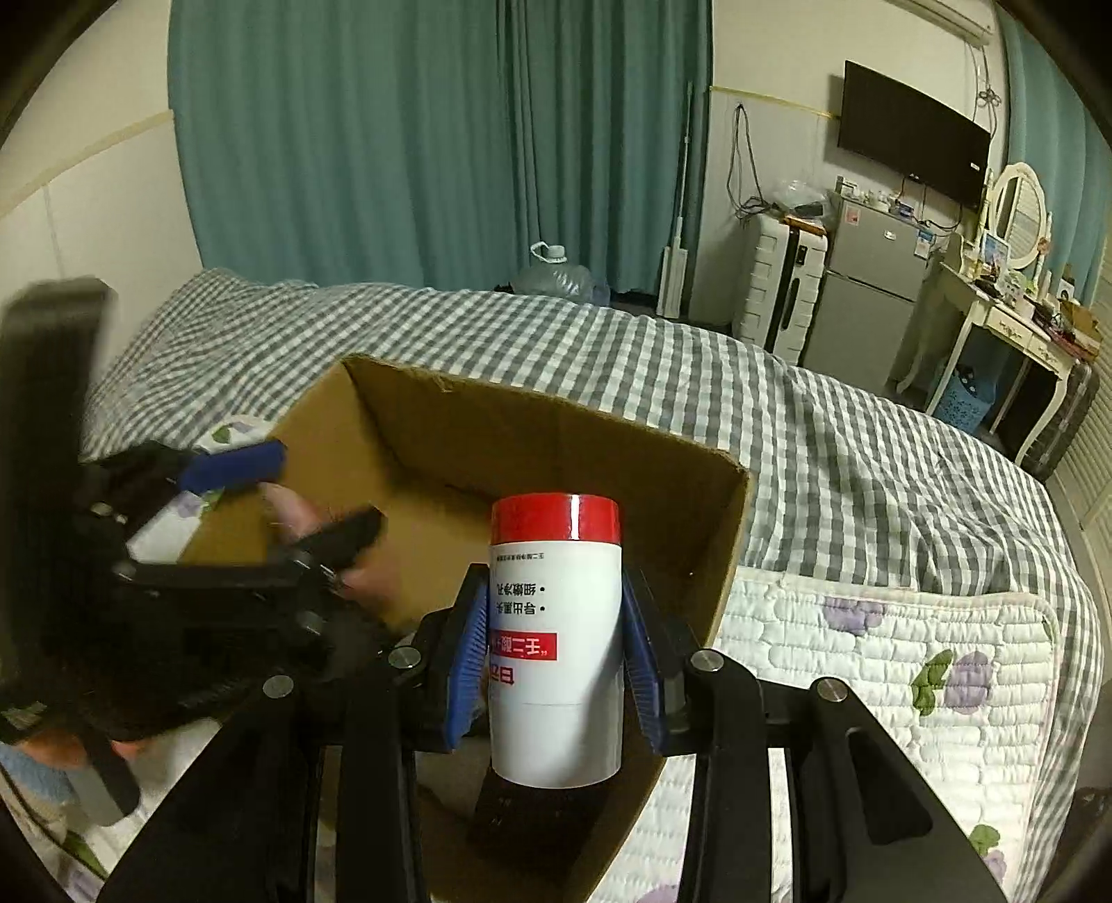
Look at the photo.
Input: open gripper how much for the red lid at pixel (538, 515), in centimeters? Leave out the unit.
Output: 1.1
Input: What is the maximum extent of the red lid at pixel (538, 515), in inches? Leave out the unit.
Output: 1.2
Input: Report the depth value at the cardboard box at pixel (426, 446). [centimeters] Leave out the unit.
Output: 24.7
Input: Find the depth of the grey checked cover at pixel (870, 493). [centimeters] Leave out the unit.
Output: 23.9
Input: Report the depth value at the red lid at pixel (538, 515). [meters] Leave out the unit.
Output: 0.094
